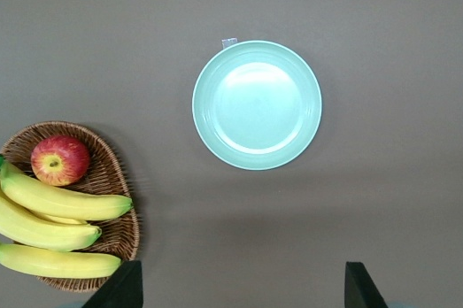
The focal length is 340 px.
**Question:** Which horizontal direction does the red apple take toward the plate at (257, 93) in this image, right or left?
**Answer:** Right

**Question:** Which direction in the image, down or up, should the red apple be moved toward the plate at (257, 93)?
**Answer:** Up

